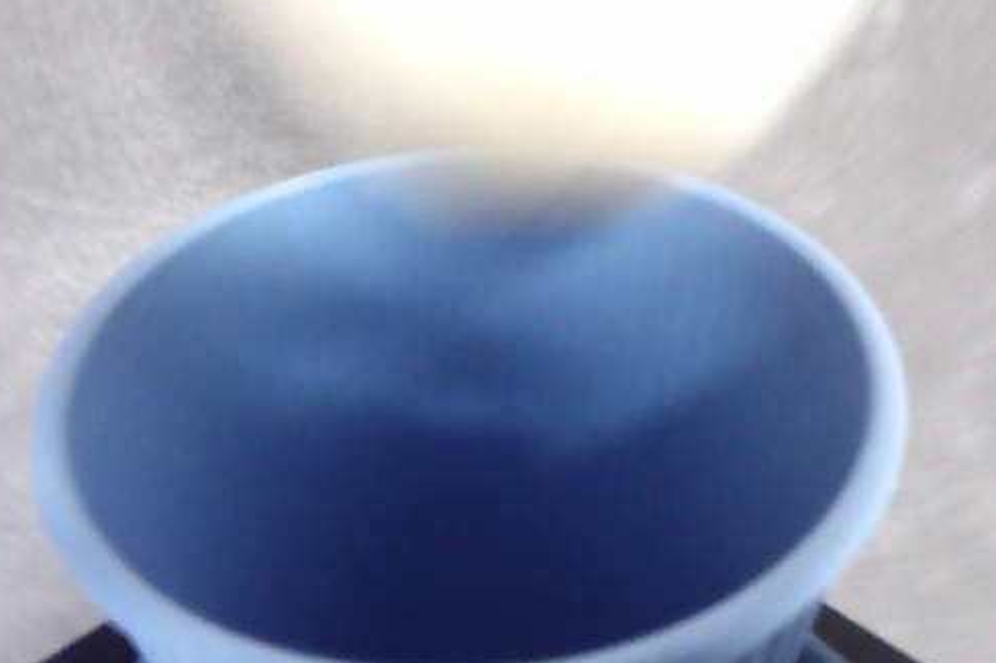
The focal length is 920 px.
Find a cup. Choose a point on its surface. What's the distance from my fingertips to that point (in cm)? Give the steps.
Where the fingertips would meet: at (482, 580), depth ~ 13.4 cm
Cup: at (464, 492), depth ~ 14.2 cm
Forward = object depth - fingertip depth = 14.2 - 13.4 = 0.8 cm
Right of the fingertips ~ -0.3 cm
Down from the fingertips ~ -1.2 cm
Total distance = sqrt(forward**2 + right**2 + down**2) = sqrt(0.8**2 + (-0.3)**2 + (-1.2)**2) = 1.5 cm
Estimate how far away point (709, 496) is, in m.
0.12
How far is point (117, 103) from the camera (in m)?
0.18
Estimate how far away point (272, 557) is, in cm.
12.5
